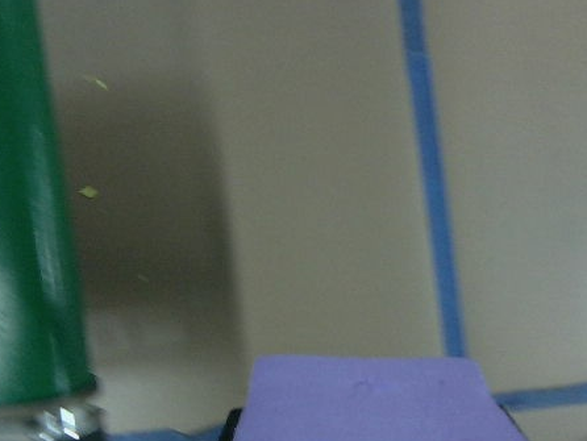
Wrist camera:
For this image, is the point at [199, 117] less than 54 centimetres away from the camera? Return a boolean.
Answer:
True
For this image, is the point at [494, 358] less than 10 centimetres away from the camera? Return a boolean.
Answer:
False
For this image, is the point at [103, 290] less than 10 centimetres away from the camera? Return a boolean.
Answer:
False
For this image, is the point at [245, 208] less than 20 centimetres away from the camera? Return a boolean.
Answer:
False
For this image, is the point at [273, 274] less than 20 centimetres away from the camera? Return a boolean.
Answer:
False
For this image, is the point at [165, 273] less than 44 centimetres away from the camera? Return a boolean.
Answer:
True
